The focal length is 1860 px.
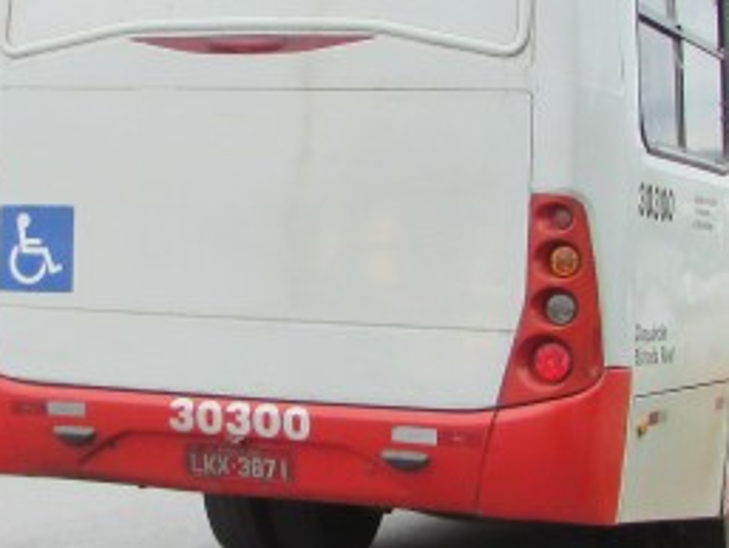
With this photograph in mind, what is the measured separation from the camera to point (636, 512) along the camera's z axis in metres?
6.78

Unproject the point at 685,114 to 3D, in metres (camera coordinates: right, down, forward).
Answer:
(1.31, -0.65, 7.53)

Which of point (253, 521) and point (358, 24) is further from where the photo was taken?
point (253, 521)

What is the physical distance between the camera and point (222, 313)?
6.71 metres

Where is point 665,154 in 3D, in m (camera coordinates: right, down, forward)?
(1.15, -0.46, 7.11)

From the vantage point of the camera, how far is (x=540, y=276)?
20.7ft

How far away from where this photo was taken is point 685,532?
8.19m

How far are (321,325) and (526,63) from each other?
1158mm

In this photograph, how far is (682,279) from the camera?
7.22 metres

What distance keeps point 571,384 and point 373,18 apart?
4.84 ft

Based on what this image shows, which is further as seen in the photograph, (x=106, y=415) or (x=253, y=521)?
(x=253, y=521)

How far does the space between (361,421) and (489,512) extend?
0.53m

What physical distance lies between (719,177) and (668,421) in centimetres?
140

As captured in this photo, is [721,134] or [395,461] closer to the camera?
[395,461]

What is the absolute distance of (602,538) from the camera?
844cm

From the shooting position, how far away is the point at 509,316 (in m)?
6.34

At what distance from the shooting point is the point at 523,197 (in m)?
6.33

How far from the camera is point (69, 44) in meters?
7.09

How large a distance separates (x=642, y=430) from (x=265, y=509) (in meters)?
2.62

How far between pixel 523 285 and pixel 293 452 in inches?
39.7

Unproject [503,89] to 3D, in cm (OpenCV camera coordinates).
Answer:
(48, -63, 639)
